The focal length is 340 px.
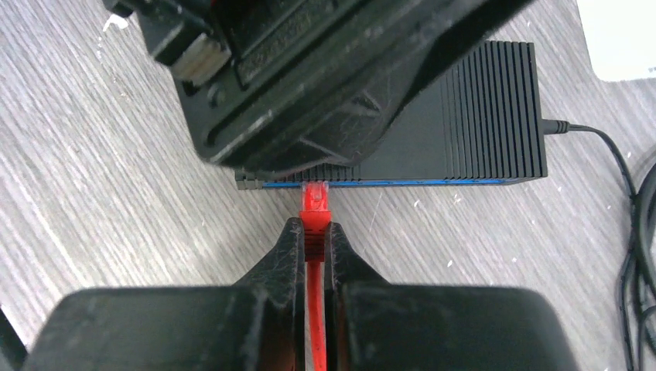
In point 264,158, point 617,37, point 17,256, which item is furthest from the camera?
point 617,37

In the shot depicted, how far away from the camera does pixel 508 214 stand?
0.575ft

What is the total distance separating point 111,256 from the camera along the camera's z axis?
0.464 ft

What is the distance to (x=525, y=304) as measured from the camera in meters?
0.03

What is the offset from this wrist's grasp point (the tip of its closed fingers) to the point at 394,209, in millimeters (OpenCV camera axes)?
(38, -8, 16)

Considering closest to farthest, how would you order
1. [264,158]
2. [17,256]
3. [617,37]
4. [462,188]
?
[264,158] < [17,256] < [462,188] < [617,37]

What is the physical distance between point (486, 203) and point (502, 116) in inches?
1.88

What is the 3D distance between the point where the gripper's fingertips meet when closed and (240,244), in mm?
35

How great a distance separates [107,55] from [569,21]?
0.25 m

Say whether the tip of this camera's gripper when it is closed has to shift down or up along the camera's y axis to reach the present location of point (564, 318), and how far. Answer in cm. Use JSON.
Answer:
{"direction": "down", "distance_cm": 5.0}

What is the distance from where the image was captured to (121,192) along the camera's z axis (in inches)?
5.71

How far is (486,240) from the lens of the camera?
17.2cm

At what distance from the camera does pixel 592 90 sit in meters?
0.19

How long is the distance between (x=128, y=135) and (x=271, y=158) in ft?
0.37

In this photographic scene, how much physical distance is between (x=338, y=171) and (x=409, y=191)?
0.05 meters

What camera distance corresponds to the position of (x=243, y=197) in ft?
0.50

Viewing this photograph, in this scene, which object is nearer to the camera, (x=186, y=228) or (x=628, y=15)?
(x=186, y=228)

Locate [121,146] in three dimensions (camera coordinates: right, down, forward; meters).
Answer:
(-0.090, -0.019, 0.147)

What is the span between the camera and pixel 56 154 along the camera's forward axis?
14.2cm

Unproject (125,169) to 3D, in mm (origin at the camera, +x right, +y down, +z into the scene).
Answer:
(-87, -9, 146)

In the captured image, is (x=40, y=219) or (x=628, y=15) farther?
(x=628, y=15)

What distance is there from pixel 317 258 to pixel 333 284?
0.168ft

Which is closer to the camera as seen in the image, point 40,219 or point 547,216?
point 40,219

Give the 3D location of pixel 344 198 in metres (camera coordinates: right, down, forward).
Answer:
(0.010, 0.004, 0.161)

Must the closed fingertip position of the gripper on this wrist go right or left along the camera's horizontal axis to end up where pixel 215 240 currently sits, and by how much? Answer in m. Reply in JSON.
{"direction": "left", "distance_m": 0.046}

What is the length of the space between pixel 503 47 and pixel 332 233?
11.7cm

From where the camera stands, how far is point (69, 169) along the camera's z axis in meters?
0.14
